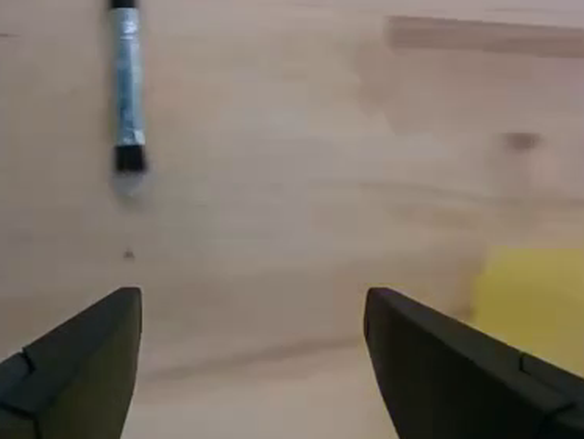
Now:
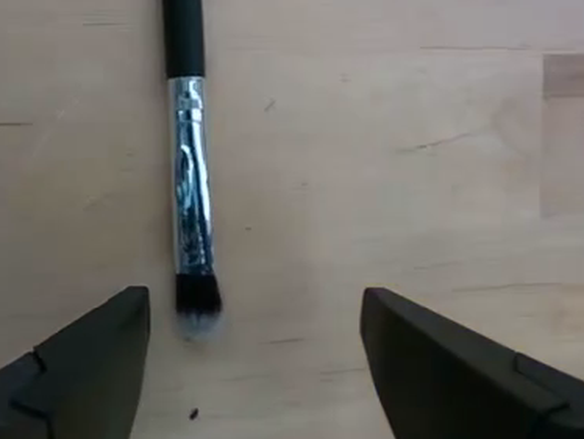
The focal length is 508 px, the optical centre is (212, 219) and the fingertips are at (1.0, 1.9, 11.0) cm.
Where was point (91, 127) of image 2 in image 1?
[58, 41]
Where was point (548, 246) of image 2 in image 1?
[397, 157]
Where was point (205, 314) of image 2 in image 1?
[135, 171]
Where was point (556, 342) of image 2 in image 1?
[406, 231]
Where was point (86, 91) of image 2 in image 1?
[55, 15]
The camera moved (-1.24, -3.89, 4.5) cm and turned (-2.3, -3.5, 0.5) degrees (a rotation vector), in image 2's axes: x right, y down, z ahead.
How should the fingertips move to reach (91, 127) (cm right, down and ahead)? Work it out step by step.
Match in image 1: (58, 41)
Lens distortion: small
Corrected for the turn = (58, 41) rotated by (2.3, 3.5, -0.5) degrees = (88, 22)
Shift in y = 22 − 127 = -105 px
Pixels from centre = 22 − 219 = -197 px
Depth = (focal length × move down − pixels from centre × move ahead) / shift = (508 × (-3.89) − (-197) × 4.5) / (-105) = (-1976.12 − (-886.5)) / (-105) = -1089.62 / (-105) = 10.4 cm
Right of the camera = (x − centre x) × depth / focal length = (91 − 212) × 10.4 / 508 = -2.5 cm
Down from the camera = (y − centre y) × depth / focal length = (127 − 219) × 10.4 / 508 = -1.9 cm
Offset = (right, down, depth) − fingertips = (-2.5, -1.9, 10.4) − (1.0, 1.9, 11.0) = (-3.5, -3.8, -0.6) cm
Would closing now pinch that exact spot? no
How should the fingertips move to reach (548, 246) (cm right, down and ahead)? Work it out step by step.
Match in image 1: (397, 157)
Lens distortion: small
Corrected for the turn = (397, 157) rotated by (2.3, 3.5, -0.5) degrees = (434, 133)
Shift in x = 434 − 548 = -114 px
Pixels from centre = 434 − 212 = 222 px
Depth = (focal length × move right − pixels from centre × move ahead) / shift = (508 × (-1.24) − 222 × 4.5) / (-114) = (-629.92 − 999) / (-114) = -1628.92 / (-114) = 14.3 cm
Right of the camera = (x − centre x) × depth / focal length = (548 − 212) × 14.3 / 508 = 9.5 cm
Down from the camera = (y − centre y) × depth / focal length = (246 − 219) × 14.3 / 508 = 0.8 cm
Offset = (right, down, depth) − fingertips = (9.5, 0.8, 14.3) − (1.0, 1.9, 11.0) = (8.5, -1.1, 3.3) cm
Would closing now pinch that exact spot? no
